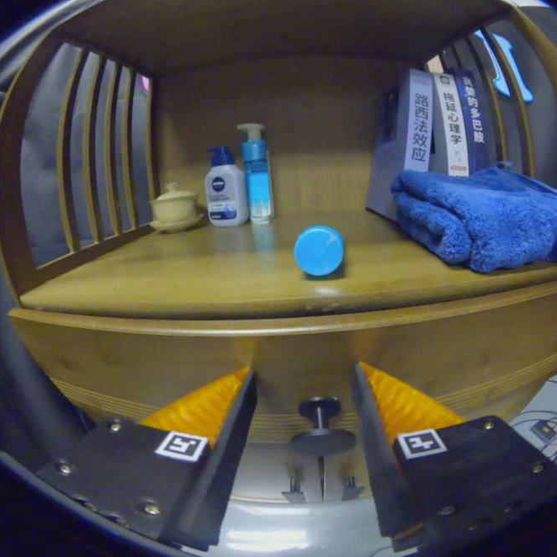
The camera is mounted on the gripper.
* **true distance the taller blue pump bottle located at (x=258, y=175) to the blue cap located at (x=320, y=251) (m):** 0.27
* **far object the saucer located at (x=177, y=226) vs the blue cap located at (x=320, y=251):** saucer
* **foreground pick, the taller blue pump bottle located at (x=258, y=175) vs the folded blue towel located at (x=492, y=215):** folded blue towel
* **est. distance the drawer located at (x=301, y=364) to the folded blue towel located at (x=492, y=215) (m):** 0.16
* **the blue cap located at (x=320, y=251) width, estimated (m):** 0.03
